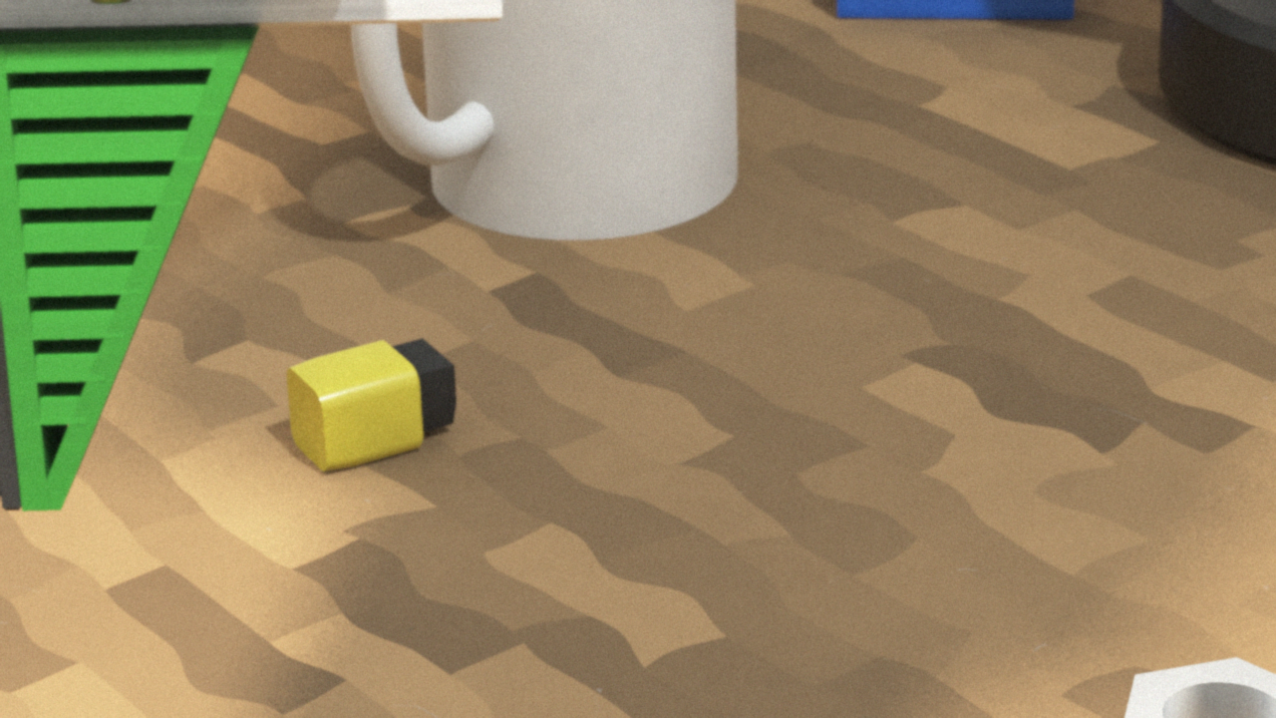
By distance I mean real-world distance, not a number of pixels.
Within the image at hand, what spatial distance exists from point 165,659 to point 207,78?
0.873 feet

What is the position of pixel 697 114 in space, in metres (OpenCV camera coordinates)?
(0.014, -0.057, 0.736)

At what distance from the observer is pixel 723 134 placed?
749mm

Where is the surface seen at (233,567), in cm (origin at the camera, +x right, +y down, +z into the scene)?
(-7.8, 4.0, 60.6)

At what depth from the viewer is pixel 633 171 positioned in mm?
732

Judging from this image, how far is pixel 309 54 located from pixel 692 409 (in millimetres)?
234

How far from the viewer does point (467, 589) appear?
1.957 feet

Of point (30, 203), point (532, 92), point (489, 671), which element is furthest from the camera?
point (532, 92)

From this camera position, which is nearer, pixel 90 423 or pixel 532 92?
pixel 90 423

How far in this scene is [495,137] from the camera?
0.73 metres

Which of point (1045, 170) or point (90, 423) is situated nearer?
point (90, 423)

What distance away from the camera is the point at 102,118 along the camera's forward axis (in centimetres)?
33.3

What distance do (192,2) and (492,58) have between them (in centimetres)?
39.7

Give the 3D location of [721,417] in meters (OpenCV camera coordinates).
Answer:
(0.017, 0.012, 0.656)

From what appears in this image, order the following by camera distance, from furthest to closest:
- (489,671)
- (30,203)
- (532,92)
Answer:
(532,92), (489,671), (30,203)

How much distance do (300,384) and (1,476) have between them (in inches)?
11.65

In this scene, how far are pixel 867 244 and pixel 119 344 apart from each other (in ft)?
1.35

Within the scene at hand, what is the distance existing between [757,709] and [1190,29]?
283mm

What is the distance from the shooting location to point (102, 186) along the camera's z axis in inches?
12.94

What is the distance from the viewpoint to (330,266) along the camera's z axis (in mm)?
728

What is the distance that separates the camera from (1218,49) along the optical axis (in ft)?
2.50

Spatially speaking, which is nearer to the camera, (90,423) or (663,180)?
(90,423)

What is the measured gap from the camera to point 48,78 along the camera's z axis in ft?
1.08
